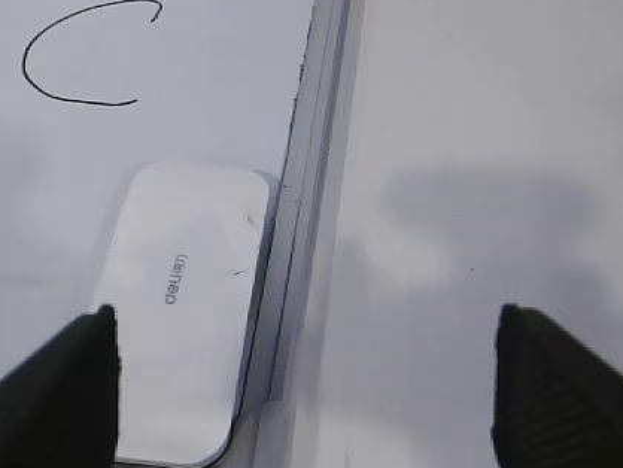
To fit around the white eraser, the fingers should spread six centimetres.
